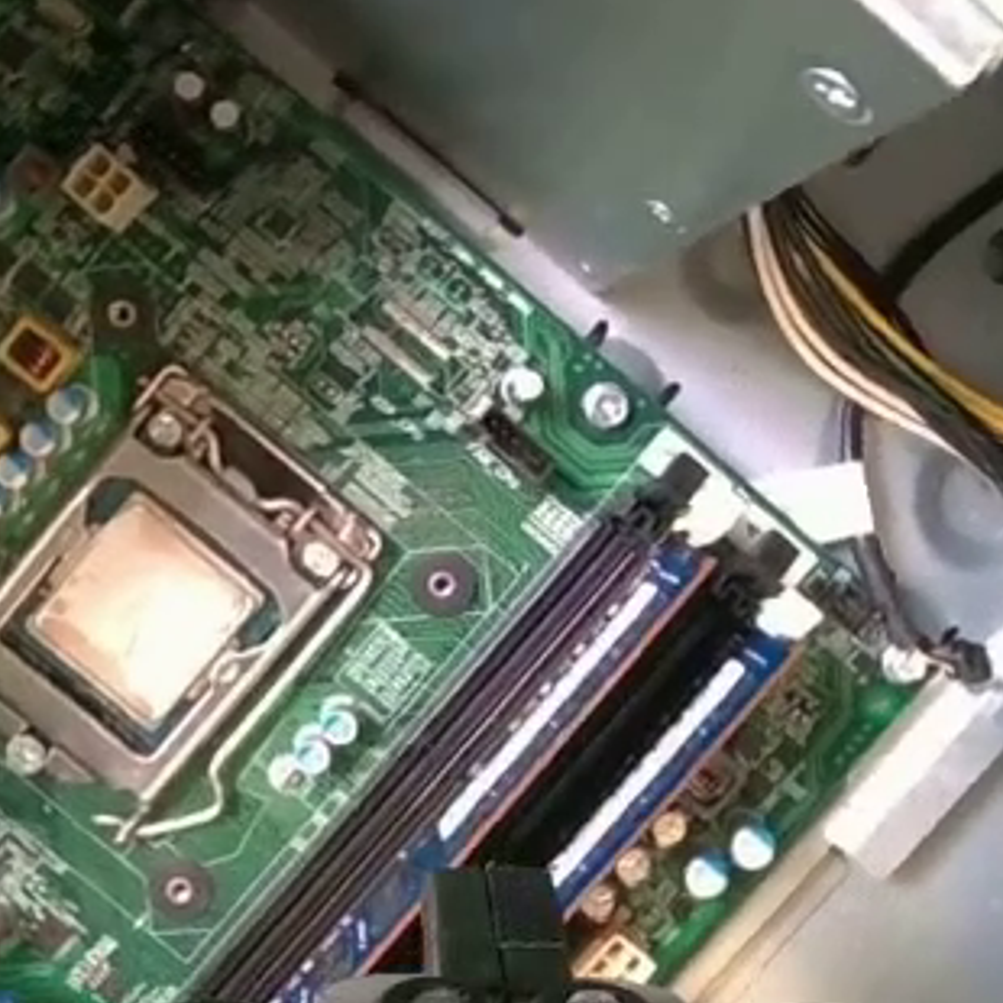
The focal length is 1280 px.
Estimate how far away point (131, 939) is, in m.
0.237
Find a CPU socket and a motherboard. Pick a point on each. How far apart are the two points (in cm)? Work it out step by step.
CPU socket: at (156, 622), depth ≈ 22.7 cm
Motherboard: at (33, 545), depth ≈ 22.8 cm
Offset across the image ≈ 2.6 cm
Depth offset = 22.8 - 22.7 = 0.1 cm
Distance = sqrt(offset across the image^2 + depth offset^2) = sqrt(2.6^2 + 0.1^2) = 2.6 cm
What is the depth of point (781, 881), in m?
0.247
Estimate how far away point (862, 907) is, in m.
0.254
